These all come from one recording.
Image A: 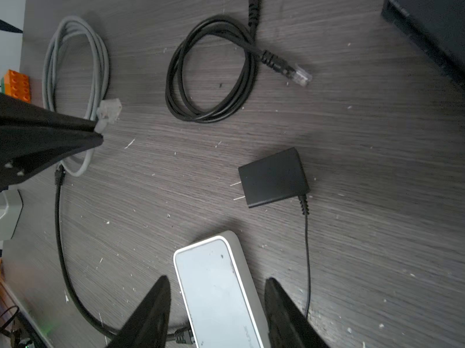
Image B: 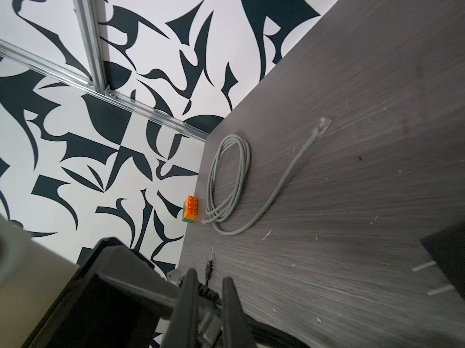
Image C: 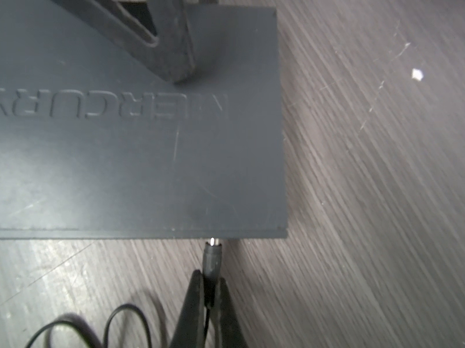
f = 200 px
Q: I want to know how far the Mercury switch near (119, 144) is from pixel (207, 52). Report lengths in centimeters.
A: The distance of the Mercury switch near (119, 144) from pixel (207, 52) is about 6.0 centimetres.
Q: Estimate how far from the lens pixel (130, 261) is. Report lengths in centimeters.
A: The distance from the camera to pixel (130, 261) is 9.5 centimetres.
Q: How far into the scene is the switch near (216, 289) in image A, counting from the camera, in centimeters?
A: The camera sees the switch near (216, 289) in image A at a depth of 17.8 centimetres.
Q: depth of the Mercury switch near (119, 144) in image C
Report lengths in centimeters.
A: The Mercury switch near (119, 144) in image C sits 8.6 centimetres from the camera.
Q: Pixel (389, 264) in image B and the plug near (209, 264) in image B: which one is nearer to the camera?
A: For pixel (389, 264) in image B versus the plug near (209, 264) in image B, closer to the camera is pixel (389, 264) in image B.
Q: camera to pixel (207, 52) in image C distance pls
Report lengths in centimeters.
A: Pixel (207, 52) in image C sits 9.8 centimetres from the camera.
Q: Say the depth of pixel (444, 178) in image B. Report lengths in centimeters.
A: Pixel (444, 178) in image B sits 14.9 centimetres from the camera.
